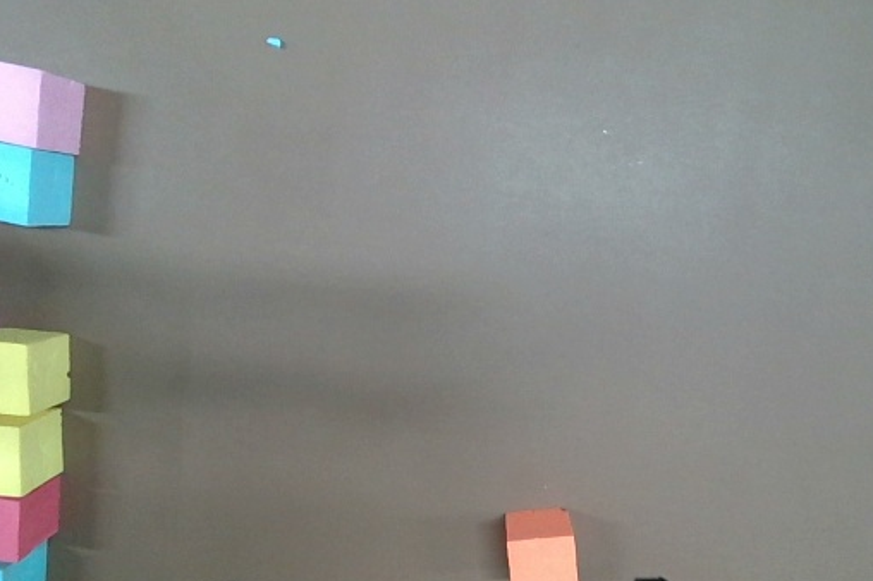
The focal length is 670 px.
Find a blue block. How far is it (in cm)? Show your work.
Location: (4, 181)
Endpoints: (5, 220), (19, 146)
Apparent span = √((19 − 5)² + (220 − 146)²) = 75 px
Physical span ≈ 6.0 cm
Depth = focal length × physical span / apparent span = 670 × 6.0 / 75 = 53.6 cm
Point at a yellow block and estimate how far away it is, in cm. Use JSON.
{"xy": [11, 370], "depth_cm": 54.6}
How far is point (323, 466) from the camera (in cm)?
62.8
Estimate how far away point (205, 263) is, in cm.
59.1
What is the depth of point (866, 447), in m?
0.627
